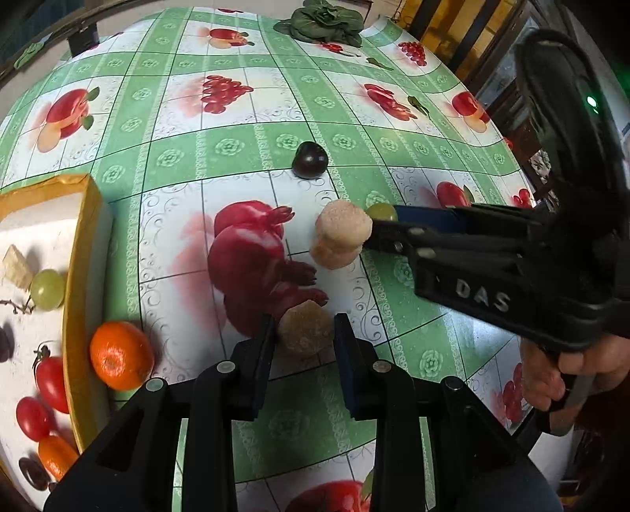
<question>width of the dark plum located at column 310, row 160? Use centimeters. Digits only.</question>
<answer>2.5</answer>
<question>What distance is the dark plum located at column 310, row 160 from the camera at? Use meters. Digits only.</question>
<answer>0.158</answer>
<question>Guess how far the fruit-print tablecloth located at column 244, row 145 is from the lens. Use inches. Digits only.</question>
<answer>6.9</answer>
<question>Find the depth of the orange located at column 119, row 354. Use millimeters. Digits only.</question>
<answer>81</answer>
